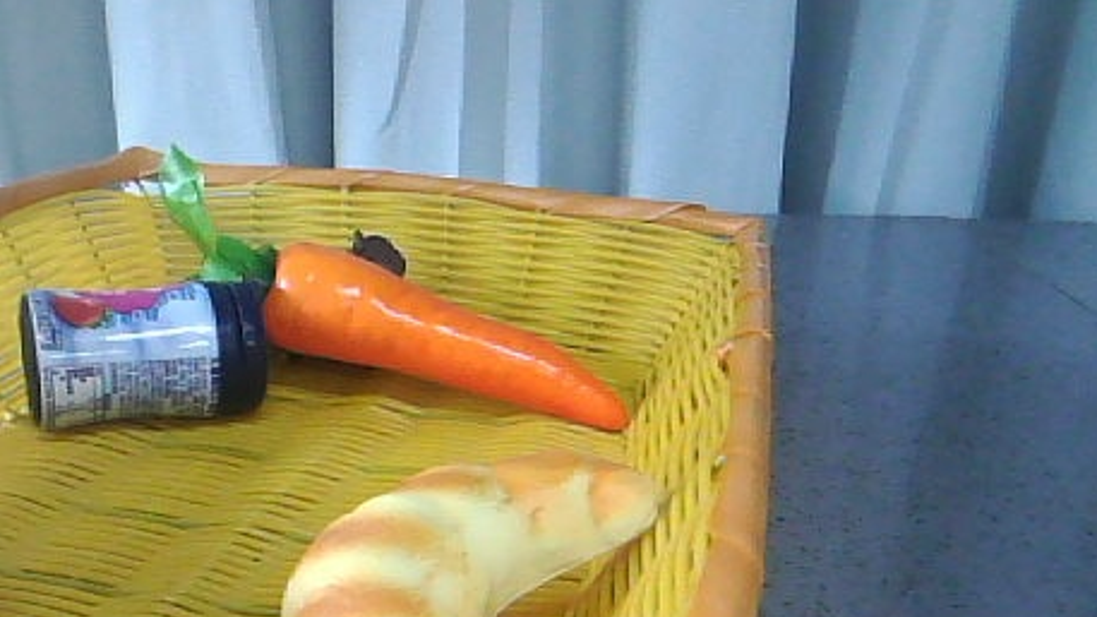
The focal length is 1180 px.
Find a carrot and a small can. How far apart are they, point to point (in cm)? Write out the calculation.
Carrot: pixel (344, 308), depth ≈ 42.3 cm
Small can: pixel (147, 351), depth ≈ 39.5 cm
Difference in the image plane ≈ 6.6 cm
Depth difference = 42.3 - 39.5 = 2.8 cm
Distance = sqrt(difference in the image plane^2 + depth difference^2) = sqrt(6.6^2 + 2.8^2) = 7.2 cm
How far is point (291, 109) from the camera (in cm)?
73.2
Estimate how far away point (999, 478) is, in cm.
41.8
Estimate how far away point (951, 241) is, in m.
0.701
